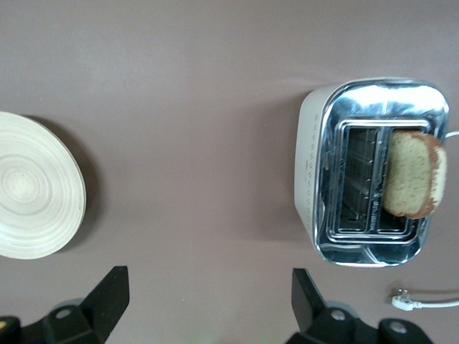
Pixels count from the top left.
Quick question, how long is the bread near column 412, row 183? Answer in a sentence.
The estimated length of the bread near column 412, row 183 is 10.3 cm.
closer to camera: the plate near column 36, row 194 or the bread near column 412, row 183? Answer in a sentence.
From the camera's viewpoint, the closer of the plate near column 36, row 194 and the bread near column 412, row 183 is the bread.
How far does the toaster near column 331, row 180 sit from the plate near column 36, row 194? Answer in a sentence.
The plate near column 36, row 194 and the toaster near column 331, row 180 sit about 55.1 cm from each other.
